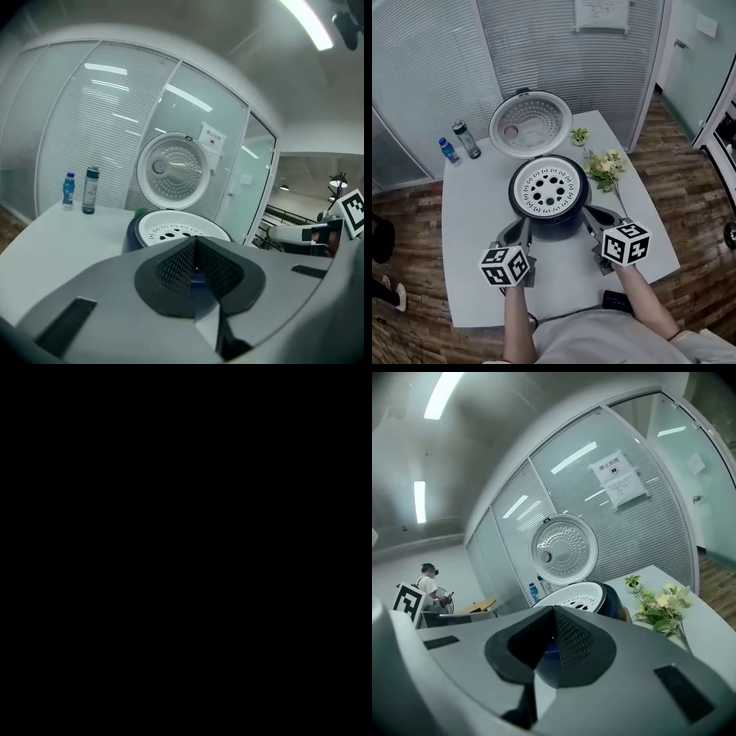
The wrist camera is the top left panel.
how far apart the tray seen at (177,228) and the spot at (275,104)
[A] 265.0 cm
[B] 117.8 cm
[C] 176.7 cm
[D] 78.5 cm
[A]
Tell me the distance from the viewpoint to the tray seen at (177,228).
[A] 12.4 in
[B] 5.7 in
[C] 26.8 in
[A]
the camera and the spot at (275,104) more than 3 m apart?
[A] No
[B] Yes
[A]
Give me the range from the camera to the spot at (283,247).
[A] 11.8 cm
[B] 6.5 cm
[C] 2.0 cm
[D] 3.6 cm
[A]
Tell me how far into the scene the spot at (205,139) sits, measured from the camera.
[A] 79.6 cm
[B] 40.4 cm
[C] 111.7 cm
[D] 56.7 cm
[C]
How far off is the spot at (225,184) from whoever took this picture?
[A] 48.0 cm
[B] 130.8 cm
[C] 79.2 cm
[B]
